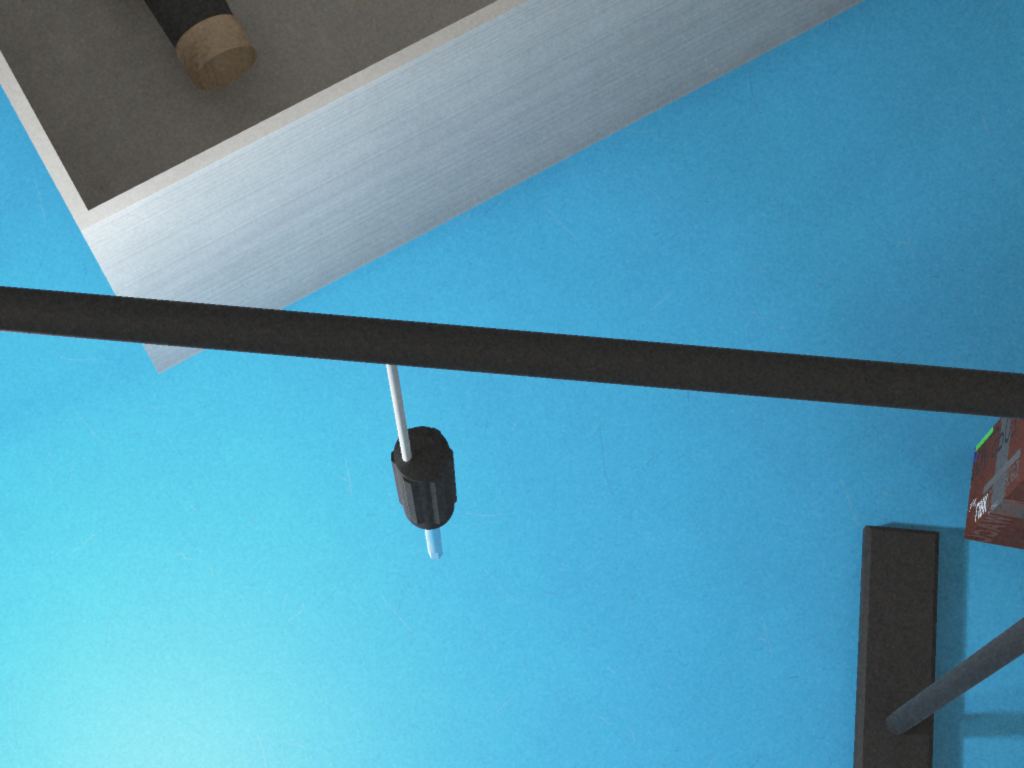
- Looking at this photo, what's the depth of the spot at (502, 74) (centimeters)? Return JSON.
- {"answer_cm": 78.5}
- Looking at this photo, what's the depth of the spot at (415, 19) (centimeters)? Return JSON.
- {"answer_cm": 92.0}
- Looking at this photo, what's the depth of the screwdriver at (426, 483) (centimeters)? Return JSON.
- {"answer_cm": 48.6}
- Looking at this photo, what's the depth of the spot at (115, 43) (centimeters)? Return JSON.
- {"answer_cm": 91.6}
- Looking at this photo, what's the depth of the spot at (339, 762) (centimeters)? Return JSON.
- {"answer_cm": 83.0}
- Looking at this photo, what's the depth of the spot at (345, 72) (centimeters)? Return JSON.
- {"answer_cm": 91.3}
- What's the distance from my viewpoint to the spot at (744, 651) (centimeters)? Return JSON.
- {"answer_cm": 84.4}
